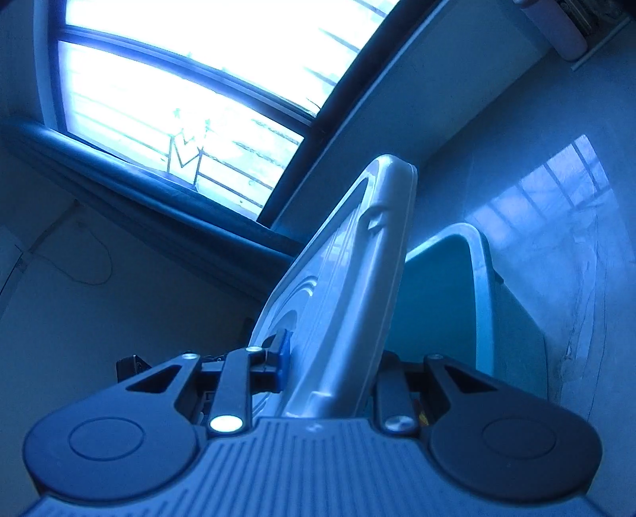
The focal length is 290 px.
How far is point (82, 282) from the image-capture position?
1296 millimetres

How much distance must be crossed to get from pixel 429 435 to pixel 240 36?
1.077 m

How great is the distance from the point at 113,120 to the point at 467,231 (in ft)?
4.884

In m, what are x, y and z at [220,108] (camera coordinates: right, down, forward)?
(-0.368, -0.602, 0.970)

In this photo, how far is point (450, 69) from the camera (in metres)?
0.525

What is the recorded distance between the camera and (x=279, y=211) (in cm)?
126.3

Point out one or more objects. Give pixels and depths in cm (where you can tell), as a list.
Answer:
- teal box (437, 298): 30.6 cm
- bright window (179, 80)
- lid (357, 298): 8.6 cm

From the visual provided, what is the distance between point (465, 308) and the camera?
29.5cm

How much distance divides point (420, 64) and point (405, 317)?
1.917 feet

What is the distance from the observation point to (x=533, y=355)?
8.28 inches

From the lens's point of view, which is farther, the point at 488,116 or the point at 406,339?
the point at 488,116

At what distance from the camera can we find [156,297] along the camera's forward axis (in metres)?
1.496

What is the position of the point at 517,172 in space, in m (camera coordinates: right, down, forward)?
(0.337, -0.158, 0.396)

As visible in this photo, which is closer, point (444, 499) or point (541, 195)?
point (444, 499)

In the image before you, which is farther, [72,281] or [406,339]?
[72,281]

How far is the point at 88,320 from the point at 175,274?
60.0cm

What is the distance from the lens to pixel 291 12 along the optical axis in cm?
64.3

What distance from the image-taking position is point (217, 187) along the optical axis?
1.333 meters
